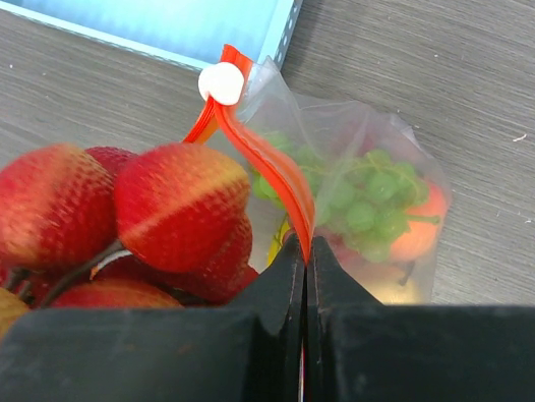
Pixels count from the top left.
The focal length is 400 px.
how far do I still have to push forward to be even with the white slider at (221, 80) 1.6in
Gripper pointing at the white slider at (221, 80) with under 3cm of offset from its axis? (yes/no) no
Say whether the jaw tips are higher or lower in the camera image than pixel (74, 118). lower
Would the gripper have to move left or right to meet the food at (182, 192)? left
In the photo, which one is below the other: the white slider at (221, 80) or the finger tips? the finger tips
